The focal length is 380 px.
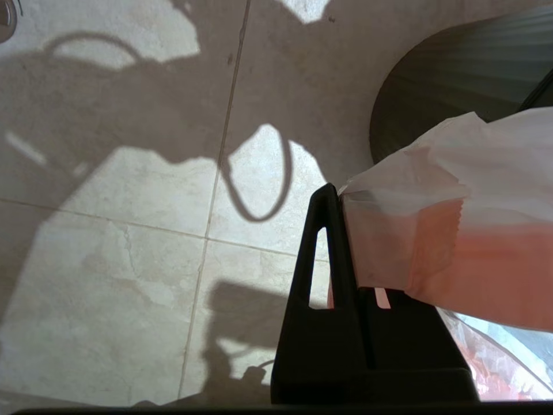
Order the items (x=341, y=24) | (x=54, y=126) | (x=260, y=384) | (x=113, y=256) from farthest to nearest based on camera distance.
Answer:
1. (x=260, y=384)
2. (x=113, y=256)
3. (x=54, y=126)
4. (x=341, y=24)

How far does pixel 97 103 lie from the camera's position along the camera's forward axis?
1.227 feet

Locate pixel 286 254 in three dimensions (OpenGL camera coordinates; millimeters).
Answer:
(12, -55, -436)

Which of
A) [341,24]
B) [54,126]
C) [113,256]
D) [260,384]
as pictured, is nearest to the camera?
[341,24]

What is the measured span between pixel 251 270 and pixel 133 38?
0.866 ft

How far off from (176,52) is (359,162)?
20.5 centimetres

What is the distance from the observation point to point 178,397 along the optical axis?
532mm

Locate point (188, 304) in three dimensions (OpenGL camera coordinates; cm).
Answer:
(-10.6, -11.8, -46.5)

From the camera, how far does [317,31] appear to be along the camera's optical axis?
0.344 metres

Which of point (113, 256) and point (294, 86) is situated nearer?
point (294, 86)

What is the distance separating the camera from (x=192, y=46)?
35.2cm

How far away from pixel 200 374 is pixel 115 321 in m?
0.133

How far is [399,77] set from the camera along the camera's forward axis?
1.083ft

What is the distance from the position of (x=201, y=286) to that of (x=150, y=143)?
0.175m

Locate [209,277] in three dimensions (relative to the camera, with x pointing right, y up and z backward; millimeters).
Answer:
(-78, -83, -449)

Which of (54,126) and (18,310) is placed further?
(18,310)

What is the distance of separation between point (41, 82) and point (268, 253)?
10.92 inches

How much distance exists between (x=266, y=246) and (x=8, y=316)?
32.5 cm

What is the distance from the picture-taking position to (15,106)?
1.244 ft

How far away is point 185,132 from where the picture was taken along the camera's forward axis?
1.254ft

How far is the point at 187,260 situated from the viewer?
0.440 m

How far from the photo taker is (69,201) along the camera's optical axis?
16.34 inches

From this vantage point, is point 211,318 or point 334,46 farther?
point 211,318
